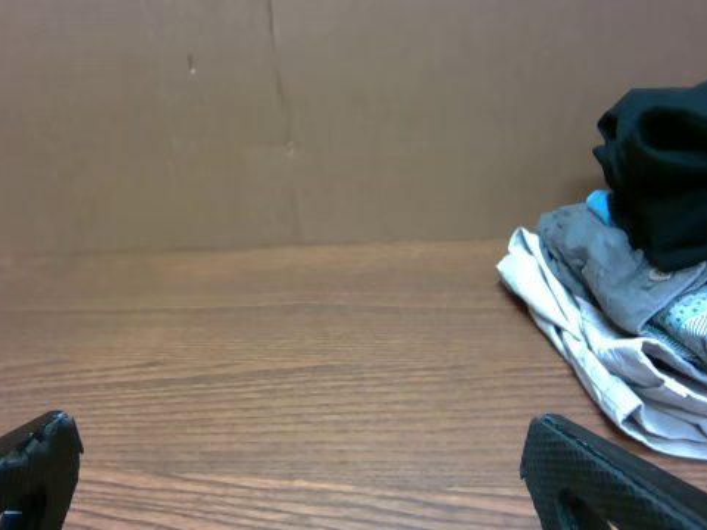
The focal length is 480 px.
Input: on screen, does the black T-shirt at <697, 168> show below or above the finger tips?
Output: Above
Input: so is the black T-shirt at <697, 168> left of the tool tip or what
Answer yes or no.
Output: No
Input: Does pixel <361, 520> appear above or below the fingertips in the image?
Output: Below
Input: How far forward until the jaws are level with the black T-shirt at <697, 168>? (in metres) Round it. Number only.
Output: 0.21
